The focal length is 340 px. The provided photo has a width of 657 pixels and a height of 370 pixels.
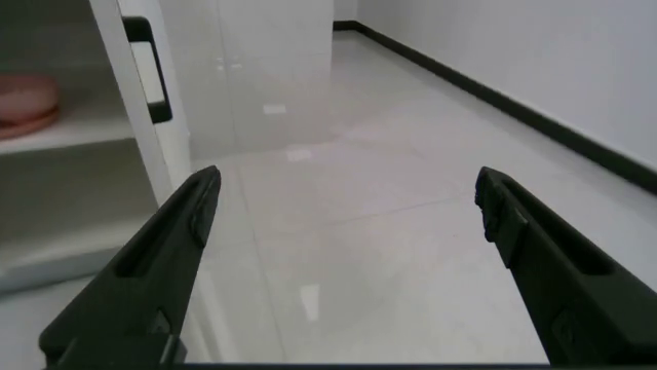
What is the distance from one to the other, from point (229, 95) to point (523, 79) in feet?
4.517

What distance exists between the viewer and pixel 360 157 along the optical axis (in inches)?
52.39

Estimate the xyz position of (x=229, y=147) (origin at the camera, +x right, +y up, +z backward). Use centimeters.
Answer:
(-41.4, 16.5, -138.7)

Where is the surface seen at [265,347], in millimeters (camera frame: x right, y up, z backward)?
(-143, -358, -746)

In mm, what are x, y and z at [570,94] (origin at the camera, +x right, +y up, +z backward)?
(1030, 400, -1425)

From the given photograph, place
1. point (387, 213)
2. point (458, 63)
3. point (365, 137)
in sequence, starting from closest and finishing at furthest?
point (387, 213), point (365, 137), point (458, 63)

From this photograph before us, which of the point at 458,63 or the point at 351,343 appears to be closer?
the point at 351,343

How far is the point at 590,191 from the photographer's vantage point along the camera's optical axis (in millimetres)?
1208

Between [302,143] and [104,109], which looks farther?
[302,143]

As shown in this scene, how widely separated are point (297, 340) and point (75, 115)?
0.690m

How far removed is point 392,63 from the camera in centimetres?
223.3

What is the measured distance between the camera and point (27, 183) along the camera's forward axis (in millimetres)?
920

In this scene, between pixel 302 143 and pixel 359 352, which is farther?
pixel 302 143

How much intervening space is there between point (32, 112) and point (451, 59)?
79.46 inches

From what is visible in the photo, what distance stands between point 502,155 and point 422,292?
803 mm

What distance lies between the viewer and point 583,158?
4.526 feet

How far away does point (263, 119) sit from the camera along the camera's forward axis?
136.8cm

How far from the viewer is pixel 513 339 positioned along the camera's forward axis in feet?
2.517

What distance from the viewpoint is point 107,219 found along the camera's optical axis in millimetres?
855

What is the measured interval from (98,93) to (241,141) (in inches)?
24.80

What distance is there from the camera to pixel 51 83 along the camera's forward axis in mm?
691

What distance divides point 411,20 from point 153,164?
2.367m

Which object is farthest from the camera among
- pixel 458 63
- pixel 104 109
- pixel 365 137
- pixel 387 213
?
pixel 458 63
